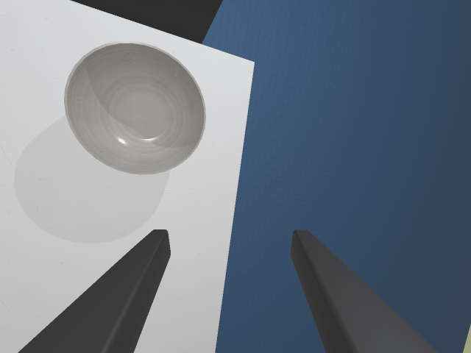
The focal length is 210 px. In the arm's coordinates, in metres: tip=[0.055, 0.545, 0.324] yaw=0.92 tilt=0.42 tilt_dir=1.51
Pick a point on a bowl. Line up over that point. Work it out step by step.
Bowl: pixel (135, 107)
Going straight down, the gripper lands at: (173, 170)
Gap right in the image ≈ -0.062 m
Gap up in the image ≈ 0.113 m
Image right, in the arm's axes = (cos(yaw), sin(yaw)) = (cos(0.92), sin(0.92)) = (0.606, 0.796)
Image up, in the arm's axes = (-sin(yaw), cos(yaw)) = (-0.796, 0.606)
Move = gap right × image right + gap up × image up = -0.062 × (0.606, 0.796) + 0.113 × (-0.796, 0.606) = (-0.128, 0.019) m
Goal = tip + move = (0.055, 0.545) + (-0.128, 0.019) = (-0.073, 0.564) m
Length of the move = √((-0.128)² + 0.019²) = 0.129 m
Lined up before moving (within 0.02 m)? 0.129 ≥ 0.02, so no
